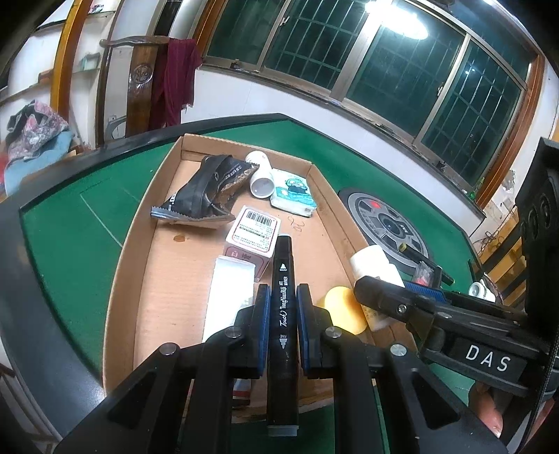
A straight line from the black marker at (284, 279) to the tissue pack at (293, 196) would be 5.7 in long.
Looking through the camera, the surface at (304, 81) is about 48.1 in away.
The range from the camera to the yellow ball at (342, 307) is 5.4 in.
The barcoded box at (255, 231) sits 6.1 in from the camera.
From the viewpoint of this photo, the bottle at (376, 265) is 5.3 in away.
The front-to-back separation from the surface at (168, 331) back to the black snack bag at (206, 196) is 1.7 in.
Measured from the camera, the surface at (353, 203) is 13.9 in away.
